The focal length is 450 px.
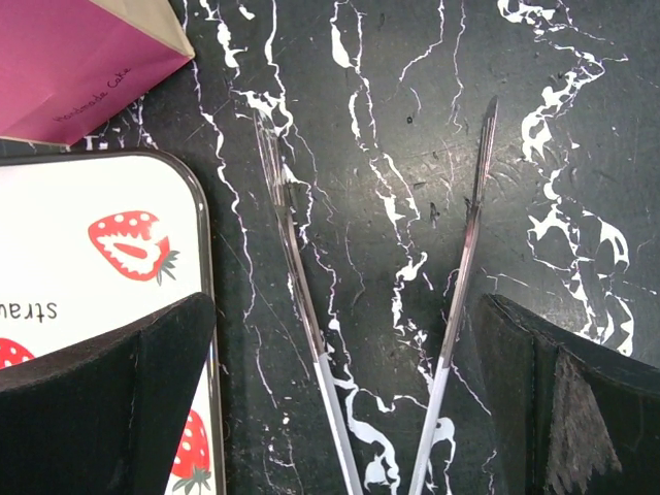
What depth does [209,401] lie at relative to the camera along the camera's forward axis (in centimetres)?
29.1

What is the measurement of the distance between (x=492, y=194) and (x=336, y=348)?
13.1cm

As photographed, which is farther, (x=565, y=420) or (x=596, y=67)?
(x=596, y=67)

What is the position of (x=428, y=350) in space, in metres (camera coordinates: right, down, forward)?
(0.059, 0.062, 0.264)

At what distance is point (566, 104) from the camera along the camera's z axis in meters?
0.238

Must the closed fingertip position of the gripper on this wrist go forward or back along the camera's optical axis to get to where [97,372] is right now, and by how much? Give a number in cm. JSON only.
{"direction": "back", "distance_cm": 6.1}

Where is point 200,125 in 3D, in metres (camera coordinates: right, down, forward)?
(-0.081, -0.077, 0.290)

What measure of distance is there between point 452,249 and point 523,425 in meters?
0.162

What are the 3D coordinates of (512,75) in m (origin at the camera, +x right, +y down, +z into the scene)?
(0.103, -0.097, 0.244)

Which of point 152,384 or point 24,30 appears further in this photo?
point 24,30

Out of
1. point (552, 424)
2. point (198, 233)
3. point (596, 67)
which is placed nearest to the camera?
point (552, 424)

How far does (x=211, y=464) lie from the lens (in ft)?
0.969

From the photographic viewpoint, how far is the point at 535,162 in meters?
0.244

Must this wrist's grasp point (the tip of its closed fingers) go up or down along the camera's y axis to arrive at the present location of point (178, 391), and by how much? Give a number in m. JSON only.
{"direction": "down", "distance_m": 0.020}

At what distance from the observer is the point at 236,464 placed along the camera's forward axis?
0.298m

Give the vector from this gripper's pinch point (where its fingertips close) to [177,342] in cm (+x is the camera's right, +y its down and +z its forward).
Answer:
(-4.5, 0.7, -2.6)

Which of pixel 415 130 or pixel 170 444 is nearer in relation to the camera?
pixel 170 444

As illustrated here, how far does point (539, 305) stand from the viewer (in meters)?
0.247

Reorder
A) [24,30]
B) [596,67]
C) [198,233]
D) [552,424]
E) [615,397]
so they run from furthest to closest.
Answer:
1. [198,233]
2. [596,67]
3. [24,30]
4. [552,424]
5. [615,397]

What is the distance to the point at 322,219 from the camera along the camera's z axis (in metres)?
0.275

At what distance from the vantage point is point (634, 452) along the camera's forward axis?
61 millimetres

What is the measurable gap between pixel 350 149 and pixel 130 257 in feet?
0.529

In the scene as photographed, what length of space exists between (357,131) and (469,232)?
0.089m

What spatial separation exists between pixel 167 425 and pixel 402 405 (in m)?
0.183

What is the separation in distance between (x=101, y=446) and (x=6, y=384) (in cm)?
2.0

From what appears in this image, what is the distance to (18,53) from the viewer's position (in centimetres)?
21.7

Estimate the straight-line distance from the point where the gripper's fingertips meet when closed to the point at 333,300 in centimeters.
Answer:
12.7
